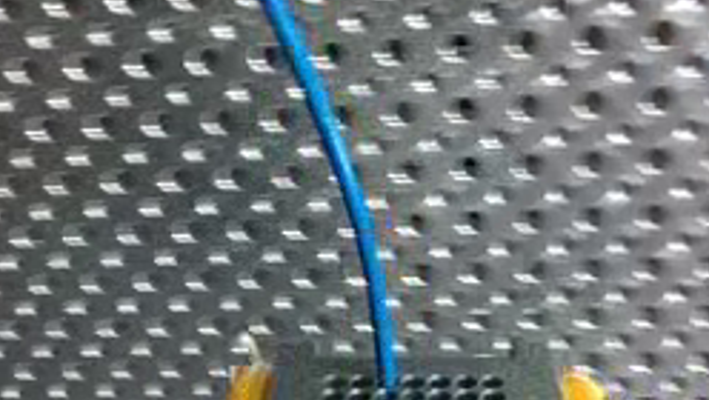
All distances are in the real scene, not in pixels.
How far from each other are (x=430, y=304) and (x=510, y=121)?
7.5cm

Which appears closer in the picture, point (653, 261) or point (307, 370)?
point (307, 370)

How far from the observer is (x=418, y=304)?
0.312 meters

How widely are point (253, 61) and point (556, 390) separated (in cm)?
18.8

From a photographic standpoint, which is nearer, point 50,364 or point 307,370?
point 307,370

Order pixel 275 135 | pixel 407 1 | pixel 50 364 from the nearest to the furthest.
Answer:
pixel 407 1 → pixel 275 135 → pixel 50 364

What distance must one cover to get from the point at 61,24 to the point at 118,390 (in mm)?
149

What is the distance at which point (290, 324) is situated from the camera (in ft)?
1.059

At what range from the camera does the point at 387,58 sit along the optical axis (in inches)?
10.77

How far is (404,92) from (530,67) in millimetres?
40

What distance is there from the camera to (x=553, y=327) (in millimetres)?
308

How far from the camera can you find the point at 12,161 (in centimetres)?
30.7

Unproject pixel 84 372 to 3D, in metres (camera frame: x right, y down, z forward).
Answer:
(-0.109, 0.070, 0.350)

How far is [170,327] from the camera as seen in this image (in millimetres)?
334

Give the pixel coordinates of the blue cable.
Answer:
(321, 124)

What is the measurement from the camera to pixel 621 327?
304mm

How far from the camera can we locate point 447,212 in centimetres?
29.3

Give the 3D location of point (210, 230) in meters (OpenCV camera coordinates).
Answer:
(-0.051, 0.011, 0.309)
